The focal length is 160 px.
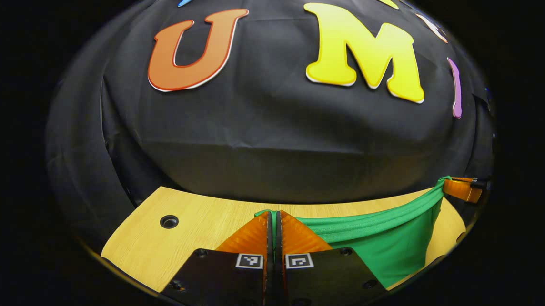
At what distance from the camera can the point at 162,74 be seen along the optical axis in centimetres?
30.6

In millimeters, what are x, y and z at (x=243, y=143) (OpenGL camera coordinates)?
(-66, 23, -345)

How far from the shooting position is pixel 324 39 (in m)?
0.244

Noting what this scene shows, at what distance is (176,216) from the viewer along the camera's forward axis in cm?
29.7

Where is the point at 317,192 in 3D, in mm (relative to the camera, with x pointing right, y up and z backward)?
(120, -120, -380)

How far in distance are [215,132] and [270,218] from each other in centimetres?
28.4

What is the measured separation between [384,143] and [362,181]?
0.128m

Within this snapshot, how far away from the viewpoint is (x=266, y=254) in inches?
2.92

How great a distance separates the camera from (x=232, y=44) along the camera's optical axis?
272 millimetres

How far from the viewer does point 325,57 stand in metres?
0.262

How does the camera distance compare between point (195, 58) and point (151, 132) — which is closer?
point (195, 58)

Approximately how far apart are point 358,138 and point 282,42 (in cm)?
31.3

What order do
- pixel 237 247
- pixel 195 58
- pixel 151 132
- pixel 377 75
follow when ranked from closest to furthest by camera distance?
1. pixel 237 247
2. pixel 377 75
3. pixel 195 58
4. pixel 151 132

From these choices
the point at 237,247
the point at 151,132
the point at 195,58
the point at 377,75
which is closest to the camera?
the point at 237,247

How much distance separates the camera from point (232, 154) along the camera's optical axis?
357 mm

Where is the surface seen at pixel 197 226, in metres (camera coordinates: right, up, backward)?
(-0.173, -0.193, -0.284)

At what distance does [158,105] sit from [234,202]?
0.389 metres

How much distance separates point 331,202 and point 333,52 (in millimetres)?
447

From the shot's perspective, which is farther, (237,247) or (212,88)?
(212,88)

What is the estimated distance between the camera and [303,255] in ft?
0.214

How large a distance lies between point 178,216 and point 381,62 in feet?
2.209

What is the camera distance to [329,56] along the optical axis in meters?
0.260

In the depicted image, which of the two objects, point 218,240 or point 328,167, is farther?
point 328,167
